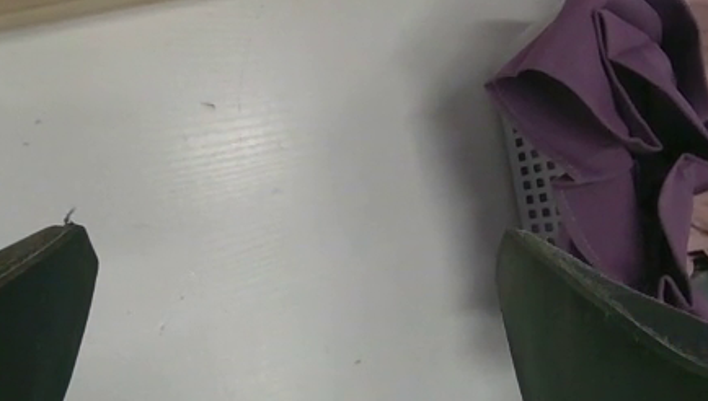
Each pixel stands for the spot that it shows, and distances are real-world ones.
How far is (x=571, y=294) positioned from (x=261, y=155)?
29.6cm

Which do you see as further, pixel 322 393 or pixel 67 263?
pixel 322 393

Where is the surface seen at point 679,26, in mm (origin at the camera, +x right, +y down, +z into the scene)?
(211, -114, 466)

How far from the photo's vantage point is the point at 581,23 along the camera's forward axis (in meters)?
0.408

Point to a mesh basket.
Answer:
(531,191)

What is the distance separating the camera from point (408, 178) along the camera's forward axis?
46.1 cm

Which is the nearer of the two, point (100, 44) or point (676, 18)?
point (100, 44)

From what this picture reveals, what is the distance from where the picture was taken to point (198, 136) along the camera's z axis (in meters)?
0.363

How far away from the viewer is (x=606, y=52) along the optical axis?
408 mm

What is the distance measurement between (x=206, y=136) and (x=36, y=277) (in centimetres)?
25.3

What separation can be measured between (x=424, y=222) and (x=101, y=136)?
0.717 feet

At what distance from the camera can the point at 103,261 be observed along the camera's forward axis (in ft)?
1.059

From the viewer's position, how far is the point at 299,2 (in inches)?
16.50

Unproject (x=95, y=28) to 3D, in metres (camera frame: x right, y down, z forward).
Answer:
(-0.126, -0.084, 0.333)

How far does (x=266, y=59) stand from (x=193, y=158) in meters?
0.078

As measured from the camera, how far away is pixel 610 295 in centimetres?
10.4

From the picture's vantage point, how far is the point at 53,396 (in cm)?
12.8

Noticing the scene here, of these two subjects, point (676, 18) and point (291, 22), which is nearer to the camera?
point (291, 22)
